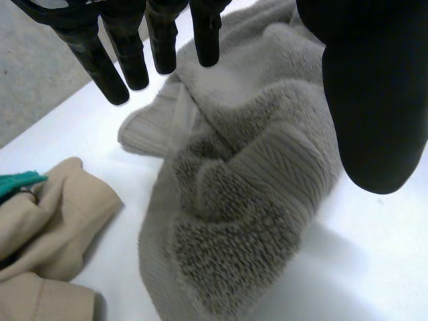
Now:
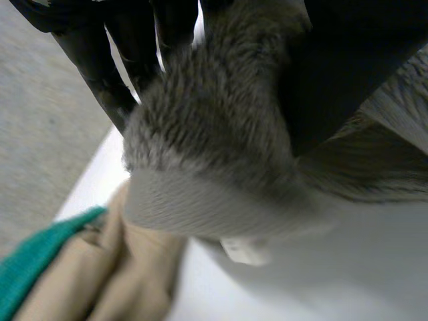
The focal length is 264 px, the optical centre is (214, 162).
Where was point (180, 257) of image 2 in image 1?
[101, 232]
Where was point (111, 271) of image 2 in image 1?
[43, 229]
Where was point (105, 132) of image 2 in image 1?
[60, 101]
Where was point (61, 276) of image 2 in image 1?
[1, 223]
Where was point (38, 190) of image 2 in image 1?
out of view
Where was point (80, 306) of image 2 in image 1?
[11, 249]
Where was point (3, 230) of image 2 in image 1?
out of view
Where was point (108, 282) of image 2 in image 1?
[38, 237]
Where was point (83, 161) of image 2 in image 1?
[27, 120]
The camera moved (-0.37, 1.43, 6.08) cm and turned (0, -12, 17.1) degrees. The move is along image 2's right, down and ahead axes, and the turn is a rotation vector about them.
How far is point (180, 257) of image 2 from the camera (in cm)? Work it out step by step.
In image 1: (101, 232)
Lens distortion: small
Without the rotation = (101, 232) rotated by (0, 12, -17.1) degrees = (185, 249)
Parallax in y = 249 − 257 = -8 px, too small to triangulate
Estimated depth ≈ 18.0 cm
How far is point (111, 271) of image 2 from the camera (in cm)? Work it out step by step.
In image 1: (43, 229)
Lens distortion: small
Without the rotation = (43, 229) rotated by (0, 12, -17.1) degrees = (136, 258)
Parallax in x = 136 − 111 = 25 px
Pixels from centre = 136 − 214 = -78 px
Depth = (focal length × move right − pixels from centre × move ahead) / parallax = (264 × (-0.37) − (-78) × 6.08) / 25 = (-97.68 − (-474.24)) / 25 = 376.56 / 25 = 15.1 cm
